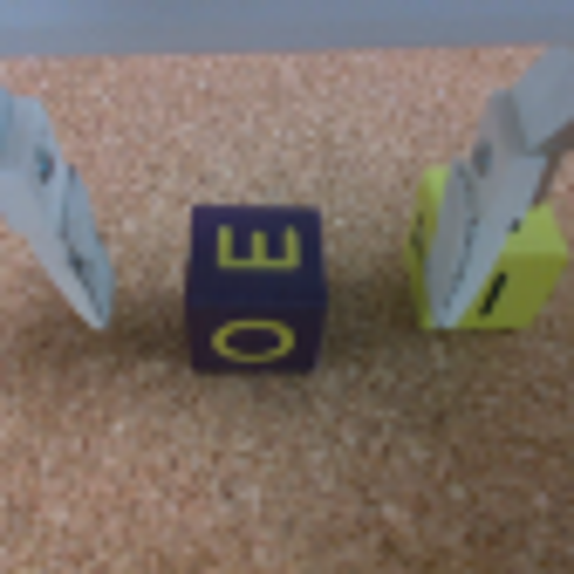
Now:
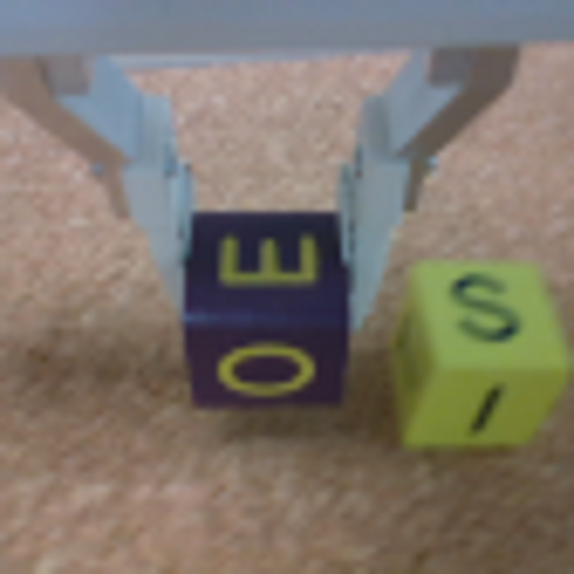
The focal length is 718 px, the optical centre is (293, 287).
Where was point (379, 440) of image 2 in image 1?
[396, 327]
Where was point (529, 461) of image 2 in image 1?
[531, 340]
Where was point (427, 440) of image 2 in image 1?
[439, 325]
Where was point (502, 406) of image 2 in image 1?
[508, 291]
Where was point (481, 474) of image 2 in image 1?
[488, 353]
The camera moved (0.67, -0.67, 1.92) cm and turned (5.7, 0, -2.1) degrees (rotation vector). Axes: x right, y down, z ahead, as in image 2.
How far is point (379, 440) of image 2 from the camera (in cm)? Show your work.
In image 1: (396, 327)
Lens distortion: small
Corrected for the turn = (396, 327) rotated by (-5.7, 0, 2.1) degrees = (394, 403)
Parallax in y = 403 - 440 = -37 px
Pixels from centre = 403 - 287 = 116 px
Depth = (focal length × move down - pixels from centre × move ahead) / parallax = (718 × (-0.67) - 116 × 1.92) / (-37) = (-481.06 - 222.72) / (-37) = -703.78 / (-37) = 19.0 cm
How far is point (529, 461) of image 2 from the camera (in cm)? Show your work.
In image 1: (531, 340)
Lens distortion: small
Corrected for the turn = (531, 340) rotated by (-5.7, 0, 2.1) degrees = (531, 421)
Parallax in y = 421 - 461 = -40 px
Pixels from centre = 421 - 287 = 134 px
Depth = (focal length × move down - pixels from centre × move ahead) / parallax = (718 × (-0.67) - 134 × 1.92) / (-40) = (-481.06 - 257.28) / (-40) = -738.34 / (-40) = 18.5 cm
